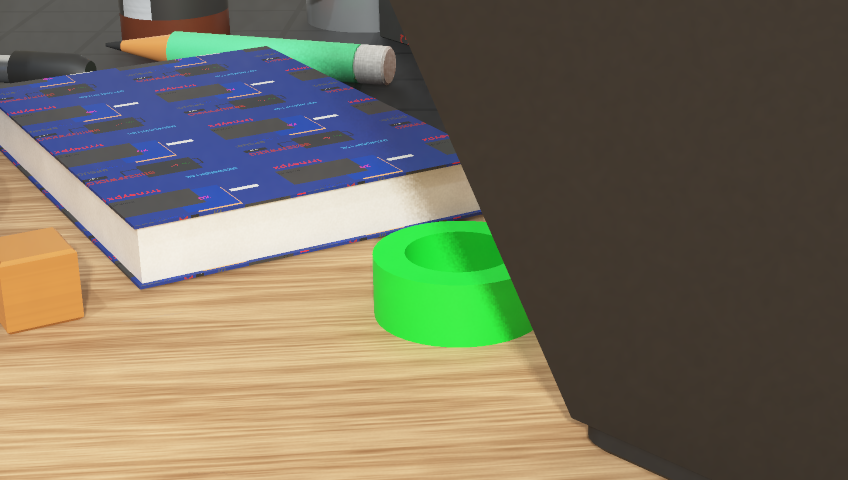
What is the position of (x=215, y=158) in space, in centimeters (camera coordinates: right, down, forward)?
(-7.2, -2.8, 50.1)

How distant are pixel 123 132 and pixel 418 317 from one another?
0.574 ft

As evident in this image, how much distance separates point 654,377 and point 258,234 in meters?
0.19

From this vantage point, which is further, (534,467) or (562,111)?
(534,467)

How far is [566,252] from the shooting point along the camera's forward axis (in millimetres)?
299

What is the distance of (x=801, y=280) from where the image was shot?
0.25 m

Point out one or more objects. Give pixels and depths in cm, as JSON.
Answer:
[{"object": "marker", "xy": [310, 53], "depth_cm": 66.5}, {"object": "plug", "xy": [41, 65], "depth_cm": 65.5}]

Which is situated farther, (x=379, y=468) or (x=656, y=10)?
(x=379, y=468)

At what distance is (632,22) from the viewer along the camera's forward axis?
9.17 inches

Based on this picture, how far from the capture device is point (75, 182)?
0.50 metres

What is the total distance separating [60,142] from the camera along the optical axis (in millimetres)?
522

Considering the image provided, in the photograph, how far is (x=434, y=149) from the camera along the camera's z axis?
0.51 m

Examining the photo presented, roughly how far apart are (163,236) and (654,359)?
194 mm

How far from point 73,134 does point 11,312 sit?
0.13 m

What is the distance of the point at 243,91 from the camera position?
1.907 feet

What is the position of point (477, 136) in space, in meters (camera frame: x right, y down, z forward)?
(0.011, -0.021, 0.291)

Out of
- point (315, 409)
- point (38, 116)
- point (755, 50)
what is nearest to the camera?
point (755, 50)

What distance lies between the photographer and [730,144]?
23.8 centimetres
